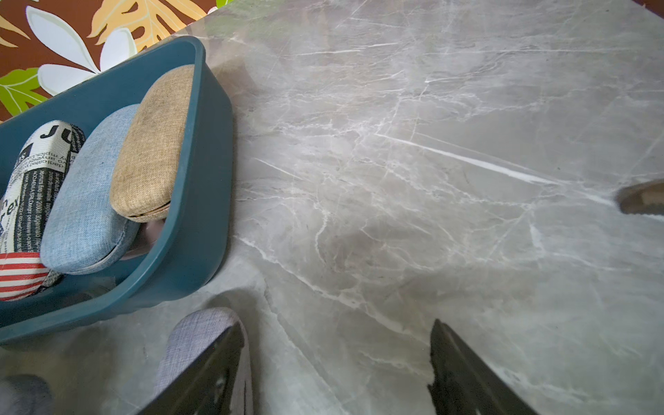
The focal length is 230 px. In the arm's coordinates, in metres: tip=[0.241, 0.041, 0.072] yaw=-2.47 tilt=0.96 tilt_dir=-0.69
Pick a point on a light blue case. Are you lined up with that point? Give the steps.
Light blue case: pixel (88, 235)
Where the gripper would land if lowered straight down: (361, 337)
Offset right in the picture ≈ -0.180 m
Offset up in the picture ≈ 0.058 m
Picture right, in the arm's axes = (cos(yaw), sin(yaw)) = (cos(-2.47), sin(-2.47)) = (-0.783, -0.622)
Picture up, in the arm's axes = (-sin(yaw), cos(yaw)) = (0.622, -0.783)
Move = offset right × picture right + offset up × picture up = -0.180 × (-0.783, -0.622) + 0.058 × (0.622, -0.783) = (0.177, 0.067) m
Target = tip + move = (0.241, 0.041) + (0.177, 0.067) = (0.418, 0.108) m
Distance to move = √(0.177² + 0.067²) = 0.189 m
Lined up (within 0.02 m)? 0.189 ≥ 0.02, so no
